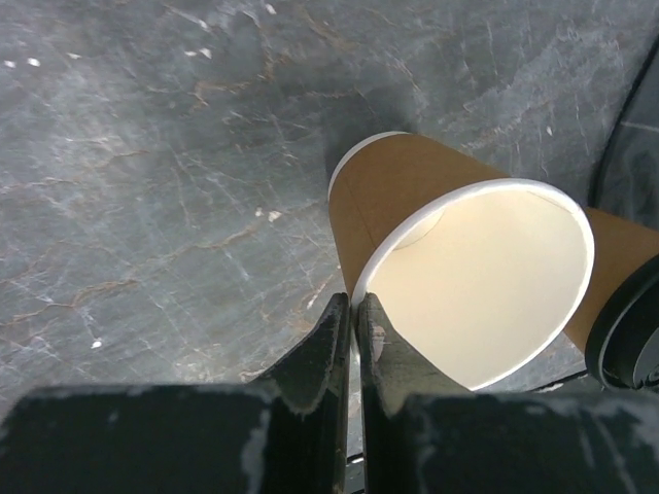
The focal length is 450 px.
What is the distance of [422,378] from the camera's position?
0.079 metres

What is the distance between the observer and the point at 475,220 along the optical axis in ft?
0.645

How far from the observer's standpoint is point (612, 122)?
0.840ft

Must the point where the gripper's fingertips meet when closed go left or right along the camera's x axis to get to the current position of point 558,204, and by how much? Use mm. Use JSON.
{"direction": "right", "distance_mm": 65}

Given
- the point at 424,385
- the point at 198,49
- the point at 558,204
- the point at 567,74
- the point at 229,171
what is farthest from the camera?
the point at 567,74

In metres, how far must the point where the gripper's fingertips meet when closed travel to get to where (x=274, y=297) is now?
0.107

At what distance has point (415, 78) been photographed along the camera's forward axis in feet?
0.694

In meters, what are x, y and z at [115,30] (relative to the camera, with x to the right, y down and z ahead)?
(-0.080, -0.081, 0.172)

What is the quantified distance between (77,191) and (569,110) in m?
0.254

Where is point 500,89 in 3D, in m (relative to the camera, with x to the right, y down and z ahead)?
(0.090, -0.082, 0.226)

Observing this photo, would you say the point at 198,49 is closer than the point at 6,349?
Yes

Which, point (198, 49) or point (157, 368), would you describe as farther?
point (157, 368)

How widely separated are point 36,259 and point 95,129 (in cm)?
6.6

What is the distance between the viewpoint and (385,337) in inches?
4.04

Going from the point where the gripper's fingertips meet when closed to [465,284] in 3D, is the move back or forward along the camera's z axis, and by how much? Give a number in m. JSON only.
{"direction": "forward", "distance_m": 0.041}

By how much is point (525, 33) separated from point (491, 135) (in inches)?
2.04

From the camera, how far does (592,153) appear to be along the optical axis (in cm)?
26.4

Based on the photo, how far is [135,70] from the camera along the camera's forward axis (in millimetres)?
180

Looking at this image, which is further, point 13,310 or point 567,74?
point 567,74

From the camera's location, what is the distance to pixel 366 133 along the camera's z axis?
0.714 feet

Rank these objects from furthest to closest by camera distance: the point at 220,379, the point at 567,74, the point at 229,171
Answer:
the point at 220,379, the point at 567,74, the point at 229,171

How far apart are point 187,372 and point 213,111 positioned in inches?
5.73

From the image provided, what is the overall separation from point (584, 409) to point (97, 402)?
3.6 centimetres

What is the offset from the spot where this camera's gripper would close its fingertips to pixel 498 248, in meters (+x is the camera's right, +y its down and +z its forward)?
(0.063, -0.018, 0.035)

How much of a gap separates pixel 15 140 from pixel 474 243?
19.1 centimetres

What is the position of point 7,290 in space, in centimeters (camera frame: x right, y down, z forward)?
(-14.3, 2.0, 20.7)

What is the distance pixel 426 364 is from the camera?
0.087m
